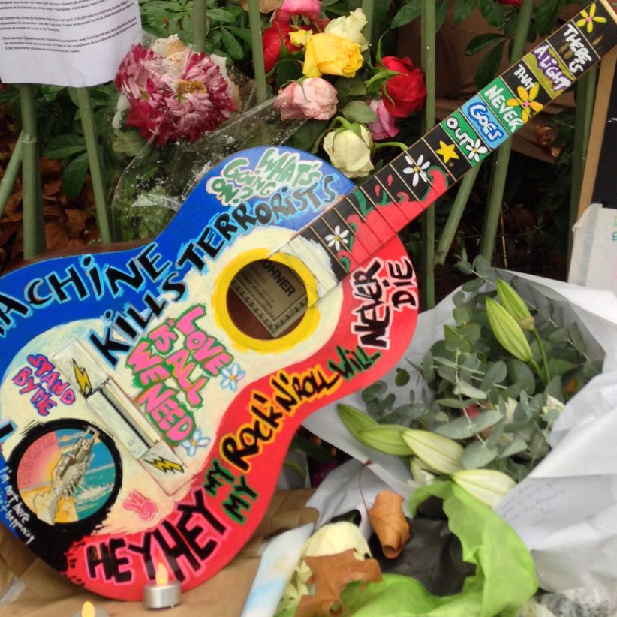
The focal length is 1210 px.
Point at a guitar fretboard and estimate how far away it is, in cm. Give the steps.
Location: (458, 143)
Opposite edges: (308, 266), (615, 13)
Size in the image = sqrt((615 - 308)**2 + (266 - 13)**2) = 398 px
Physical size ~ 44.3 cm
Distance = focal length * physical size / size in the image = 1210 * 44.3 / 398 = 134.7 cm
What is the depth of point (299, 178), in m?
1.315
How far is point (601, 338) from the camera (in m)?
1.355
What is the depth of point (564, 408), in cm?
129.4
